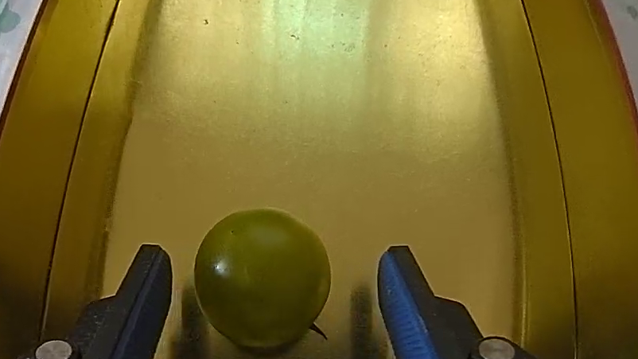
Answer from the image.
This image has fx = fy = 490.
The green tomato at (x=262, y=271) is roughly 3 cm across.
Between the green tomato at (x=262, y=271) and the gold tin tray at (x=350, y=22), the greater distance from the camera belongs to the gold tin tray.
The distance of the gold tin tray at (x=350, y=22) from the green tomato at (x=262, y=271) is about 11 cm.
